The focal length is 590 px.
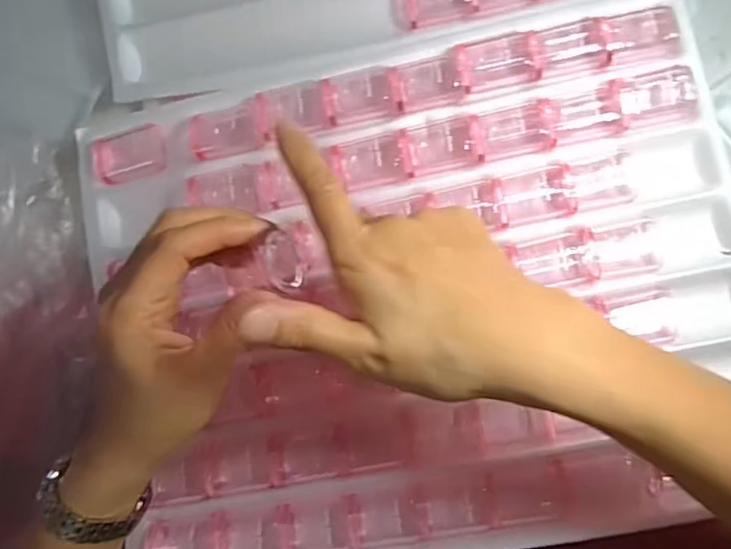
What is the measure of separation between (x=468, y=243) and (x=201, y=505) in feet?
0.769

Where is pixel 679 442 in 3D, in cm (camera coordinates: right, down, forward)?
(12.3, 6.6, 22.0)

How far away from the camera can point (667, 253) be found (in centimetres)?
34.5

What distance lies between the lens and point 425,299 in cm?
22.7

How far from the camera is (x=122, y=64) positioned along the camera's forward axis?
1.418 feet

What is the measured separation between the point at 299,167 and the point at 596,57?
209mm

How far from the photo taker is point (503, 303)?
0.744 feet

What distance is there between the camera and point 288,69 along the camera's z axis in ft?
1.530

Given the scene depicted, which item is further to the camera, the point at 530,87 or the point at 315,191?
the point at 530,87

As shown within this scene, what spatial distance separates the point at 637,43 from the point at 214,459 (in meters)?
0.356

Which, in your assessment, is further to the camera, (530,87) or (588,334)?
(530,87)

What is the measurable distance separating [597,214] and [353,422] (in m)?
0.190

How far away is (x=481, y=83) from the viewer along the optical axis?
0.364 meters

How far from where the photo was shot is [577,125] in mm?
347

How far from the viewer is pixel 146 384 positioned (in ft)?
0.843

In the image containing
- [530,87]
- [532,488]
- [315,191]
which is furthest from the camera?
[530,87]

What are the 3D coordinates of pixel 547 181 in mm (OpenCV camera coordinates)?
(107, -54, 340)

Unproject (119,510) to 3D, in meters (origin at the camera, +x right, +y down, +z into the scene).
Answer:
(-0.119, 0.115, 0.285)

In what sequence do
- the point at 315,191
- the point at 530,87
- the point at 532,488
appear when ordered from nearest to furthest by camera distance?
the point at 315,191, the point at 532,488, the point at 530,87

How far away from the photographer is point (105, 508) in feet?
0.913

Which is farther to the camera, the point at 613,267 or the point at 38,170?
the point at 38,170

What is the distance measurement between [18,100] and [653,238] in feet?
1.768

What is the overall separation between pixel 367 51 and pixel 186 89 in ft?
0.459
